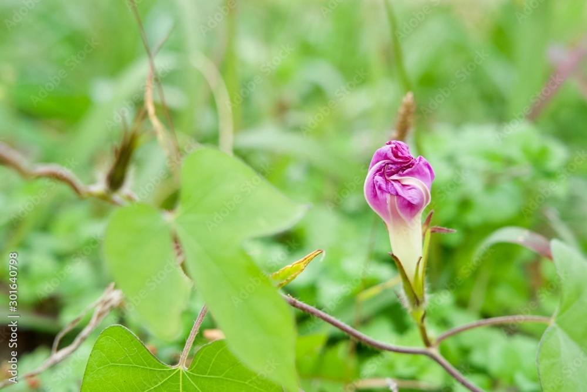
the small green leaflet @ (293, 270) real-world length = 0.015 metres.
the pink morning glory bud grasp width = 0.016 metres.
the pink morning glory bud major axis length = 0.038 metres.
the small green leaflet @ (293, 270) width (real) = 0.003 metres.
